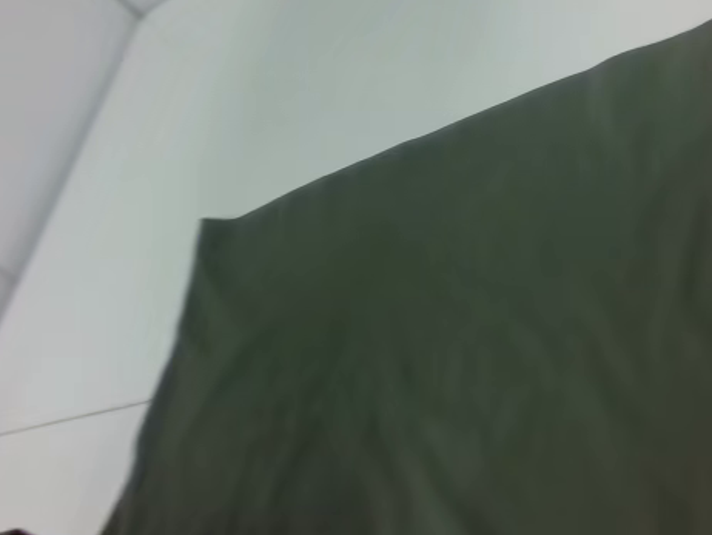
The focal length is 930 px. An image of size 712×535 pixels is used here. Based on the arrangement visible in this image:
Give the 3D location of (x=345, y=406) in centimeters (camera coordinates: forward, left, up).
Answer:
(52.4, 0.6, -7.7)

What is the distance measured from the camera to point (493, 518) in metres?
0.419

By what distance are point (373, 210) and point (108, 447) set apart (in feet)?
0.887

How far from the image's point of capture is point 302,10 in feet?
2.863

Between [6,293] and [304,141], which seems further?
[6,293]

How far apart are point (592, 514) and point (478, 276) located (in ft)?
0.510

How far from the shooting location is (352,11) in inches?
31.46

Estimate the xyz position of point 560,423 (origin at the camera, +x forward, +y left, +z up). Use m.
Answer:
(0.424, -0.091, -0.069)

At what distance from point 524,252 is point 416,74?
0.730 feet

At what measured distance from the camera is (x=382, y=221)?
0.593m

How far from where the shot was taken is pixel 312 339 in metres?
0.577

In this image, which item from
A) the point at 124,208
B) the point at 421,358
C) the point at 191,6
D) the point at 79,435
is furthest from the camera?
the point at 191,6

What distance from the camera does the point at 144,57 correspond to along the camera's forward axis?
44.10 inches

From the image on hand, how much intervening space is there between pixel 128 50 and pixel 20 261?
0.317m

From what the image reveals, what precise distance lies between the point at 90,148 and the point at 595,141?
2.372 ft

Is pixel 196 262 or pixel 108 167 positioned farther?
pixel 108 167

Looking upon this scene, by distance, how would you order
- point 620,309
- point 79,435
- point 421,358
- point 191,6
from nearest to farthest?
point 620,309 < point 421,358 < point 79,435 < point 191,6

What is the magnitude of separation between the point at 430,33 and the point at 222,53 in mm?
333

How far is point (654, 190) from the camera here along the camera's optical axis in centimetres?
46.0

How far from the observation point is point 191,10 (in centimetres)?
109.4

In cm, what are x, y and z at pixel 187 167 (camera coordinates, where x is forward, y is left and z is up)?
(86.3, 15.7, 9.3)

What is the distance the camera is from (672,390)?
39.5 cm

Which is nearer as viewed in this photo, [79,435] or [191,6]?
[79,435]
